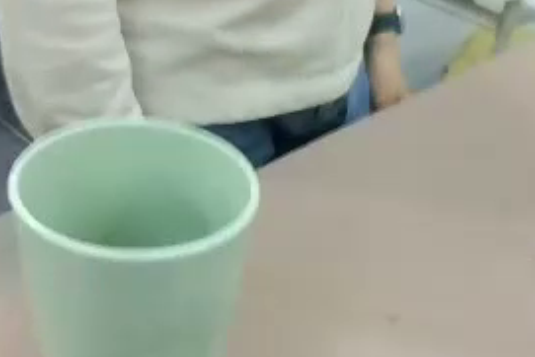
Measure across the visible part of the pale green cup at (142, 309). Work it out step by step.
True span ≈ 7.4 cm
Endpoints: (27, 282), (225, 329)
Apparent span = √((225 − 27)² + (329 − 282)²) = 204 px
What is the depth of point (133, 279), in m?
0.221
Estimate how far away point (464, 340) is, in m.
0.435
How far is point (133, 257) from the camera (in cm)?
21.5
